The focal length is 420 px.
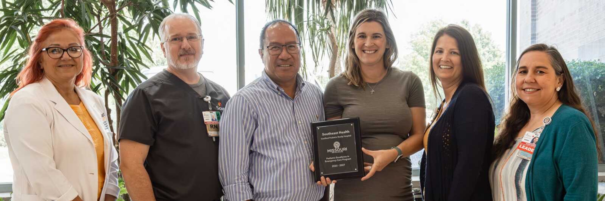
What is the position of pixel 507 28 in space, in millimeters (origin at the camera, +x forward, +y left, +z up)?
(4324, -2113, 742)

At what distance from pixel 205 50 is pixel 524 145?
304 centimetres

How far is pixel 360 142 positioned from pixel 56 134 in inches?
55.4

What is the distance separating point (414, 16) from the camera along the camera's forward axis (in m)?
4.23

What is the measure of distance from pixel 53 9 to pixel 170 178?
1770mm

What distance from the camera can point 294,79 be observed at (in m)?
2.17

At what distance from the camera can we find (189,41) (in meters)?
2.13

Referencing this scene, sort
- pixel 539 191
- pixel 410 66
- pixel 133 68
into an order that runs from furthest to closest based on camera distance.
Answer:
pixel 410 66 > pixel 133 68 > pixel 539 191

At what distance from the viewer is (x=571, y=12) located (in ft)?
13.8

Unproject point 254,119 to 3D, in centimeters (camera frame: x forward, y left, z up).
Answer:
(197, 23, -9)

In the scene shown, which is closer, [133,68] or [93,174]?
[93,174]

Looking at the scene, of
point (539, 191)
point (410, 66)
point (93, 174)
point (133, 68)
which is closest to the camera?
point (539, 191)

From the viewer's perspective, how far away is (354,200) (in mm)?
2113

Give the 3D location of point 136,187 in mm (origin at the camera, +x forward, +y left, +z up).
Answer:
(1921, 762, -401)

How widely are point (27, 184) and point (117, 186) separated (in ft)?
1.55

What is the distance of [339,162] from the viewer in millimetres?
1972

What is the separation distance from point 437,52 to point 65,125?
1820 millimetres

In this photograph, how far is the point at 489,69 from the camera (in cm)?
435

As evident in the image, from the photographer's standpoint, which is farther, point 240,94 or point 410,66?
point 410,66

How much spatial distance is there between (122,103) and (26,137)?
4.61 ft

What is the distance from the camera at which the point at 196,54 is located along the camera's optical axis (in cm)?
212

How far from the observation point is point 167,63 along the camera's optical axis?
210 cm
